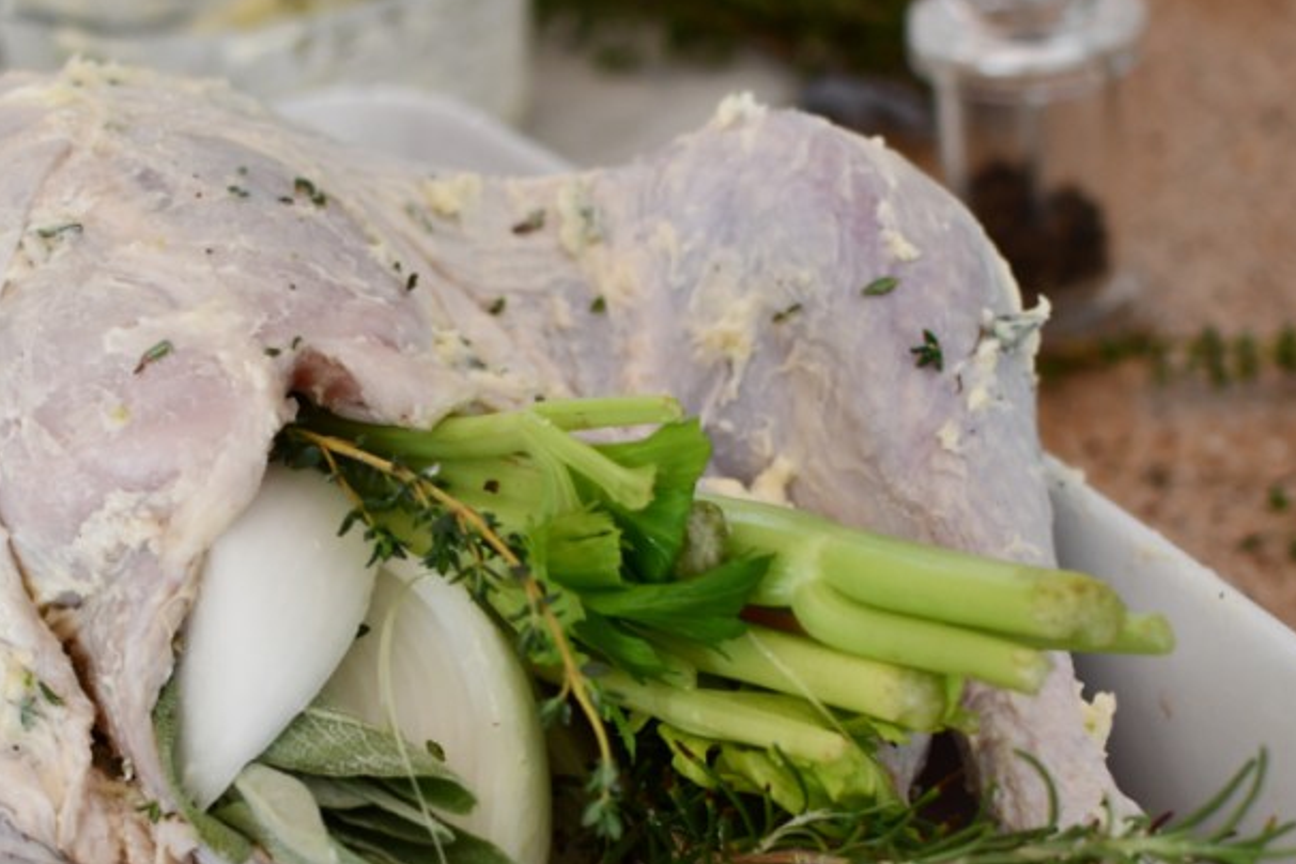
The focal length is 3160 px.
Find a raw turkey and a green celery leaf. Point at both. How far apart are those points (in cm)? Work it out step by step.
Raw turkey: at (52, 582), depth ≈ 61.2 cm
Green celery leaf: at (689, 602), depth ≈ 57.5 cm
Offset in the image plane ≈ 12.0 cm
Depth offset = 61.2 − 57.5 = 3.7 cm
Total distance = √(offset in the image plane² + depth offset²) = √(12.0² + 3.7²) = 12.6 cm
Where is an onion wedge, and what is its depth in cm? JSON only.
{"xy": [458, 713], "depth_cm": 60.2}
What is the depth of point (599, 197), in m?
0.690
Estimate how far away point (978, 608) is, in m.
0.562
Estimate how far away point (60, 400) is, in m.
0.609
